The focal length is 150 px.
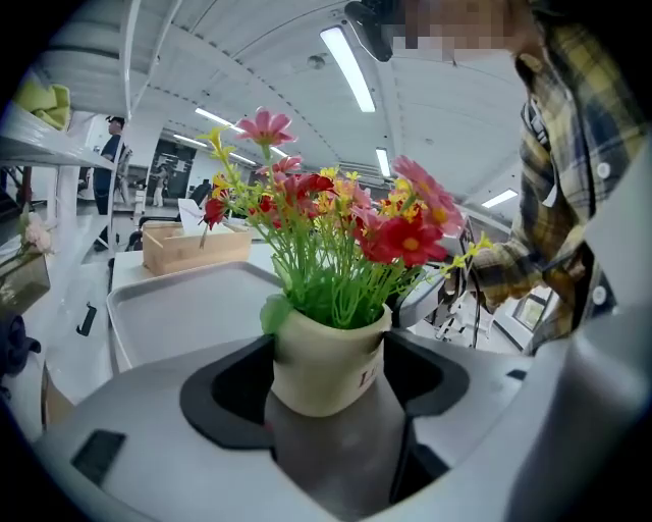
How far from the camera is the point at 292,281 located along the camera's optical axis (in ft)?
0.309

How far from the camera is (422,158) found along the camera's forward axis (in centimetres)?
263.4

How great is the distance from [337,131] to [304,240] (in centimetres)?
370.9

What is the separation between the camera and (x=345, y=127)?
8.227 ft

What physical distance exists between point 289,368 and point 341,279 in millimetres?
63

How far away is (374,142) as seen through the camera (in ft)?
8.826

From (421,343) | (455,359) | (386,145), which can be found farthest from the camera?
(386,145)

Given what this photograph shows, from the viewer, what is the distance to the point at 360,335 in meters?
0.077

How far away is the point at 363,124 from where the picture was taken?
7.427ft

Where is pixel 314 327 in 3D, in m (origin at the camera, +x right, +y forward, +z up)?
(-0.008, 0.075, -0.035)

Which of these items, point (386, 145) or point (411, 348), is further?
point (386, 145)

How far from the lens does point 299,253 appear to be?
9.3cm

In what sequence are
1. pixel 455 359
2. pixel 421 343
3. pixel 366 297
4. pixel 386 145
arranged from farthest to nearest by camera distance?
pixel 386 145, pixel 366 297, pixel 421 343, pixel 455 359

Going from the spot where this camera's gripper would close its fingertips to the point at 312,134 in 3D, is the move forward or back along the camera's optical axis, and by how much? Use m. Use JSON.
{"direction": "forward", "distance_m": 2.812}

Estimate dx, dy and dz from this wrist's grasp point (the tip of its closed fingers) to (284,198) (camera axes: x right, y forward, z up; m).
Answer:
(-0.035, -0.025, 0.089)

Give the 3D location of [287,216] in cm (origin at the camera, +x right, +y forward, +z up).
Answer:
(-2.5, 8.8, 2.6)

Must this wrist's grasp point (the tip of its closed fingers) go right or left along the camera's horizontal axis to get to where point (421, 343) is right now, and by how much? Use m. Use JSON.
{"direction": "right", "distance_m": 0.039}

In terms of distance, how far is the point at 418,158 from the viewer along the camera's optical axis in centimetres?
269.3

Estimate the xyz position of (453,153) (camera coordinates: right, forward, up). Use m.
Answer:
(2.268, 2.047, 1.957)

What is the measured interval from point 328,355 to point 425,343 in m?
0.051

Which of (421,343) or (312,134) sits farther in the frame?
(312,134)

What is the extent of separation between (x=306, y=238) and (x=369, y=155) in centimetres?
418.6

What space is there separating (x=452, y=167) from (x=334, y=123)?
258.7cm

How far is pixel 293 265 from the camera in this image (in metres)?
0.094

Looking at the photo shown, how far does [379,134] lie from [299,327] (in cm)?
347.1

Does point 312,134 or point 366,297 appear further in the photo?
point 312,134

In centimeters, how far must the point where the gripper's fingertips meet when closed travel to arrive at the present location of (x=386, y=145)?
367.4
